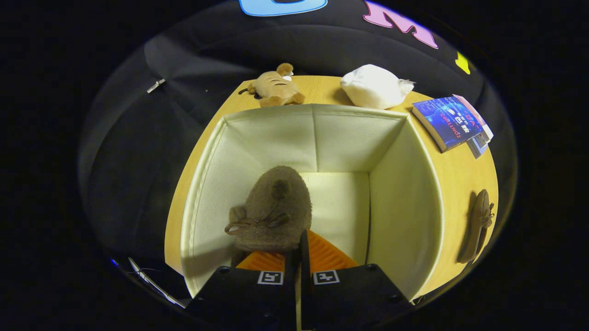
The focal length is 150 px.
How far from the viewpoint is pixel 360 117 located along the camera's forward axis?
13.0cm

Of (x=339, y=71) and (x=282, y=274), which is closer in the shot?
(x=282, y=274)

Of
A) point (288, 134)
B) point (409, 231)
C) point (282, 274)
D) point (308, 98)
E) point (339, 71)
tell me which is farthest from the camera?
point (339, 71)

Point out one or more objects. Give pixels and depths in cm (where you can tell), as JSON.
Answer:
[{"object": "brown fuzzy shoe", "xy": [276, 208]}, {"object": "open white storage box", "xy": [404, 202], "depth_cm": 12.4}, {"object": "tan plush toy", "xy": [276, 87], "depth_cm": 33.2}, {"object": "wooden table", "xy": [459, 170]}]

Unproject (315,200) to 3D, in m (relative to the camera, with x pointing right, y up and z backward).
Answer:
(0.029, -0.057, -0.250)

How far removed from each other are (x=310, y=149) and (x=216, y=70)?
2.261ft

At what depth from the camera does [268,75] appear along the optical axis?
0.375 m

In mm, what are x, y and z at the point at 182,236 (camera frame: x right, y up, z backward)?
(-95, -61, -84)

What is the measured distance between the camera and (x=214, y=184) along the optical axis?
5.11 inches

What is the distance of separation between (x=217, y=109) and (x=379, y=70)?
782 millimetres

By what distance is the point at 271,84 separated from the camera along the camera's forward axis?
339mm

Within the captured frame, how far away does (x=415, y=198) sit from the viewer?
0.341 feet

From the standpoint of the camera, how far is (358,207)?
232mm

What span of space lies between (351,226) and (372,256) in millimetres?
69

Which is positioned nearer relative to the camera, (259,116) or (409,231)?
(409,231)

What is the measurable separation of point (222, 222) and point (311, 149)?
0.146 metres

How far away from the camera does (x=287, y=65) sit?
1.242 feet

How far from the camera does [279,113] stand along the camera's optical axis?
0.138 metres
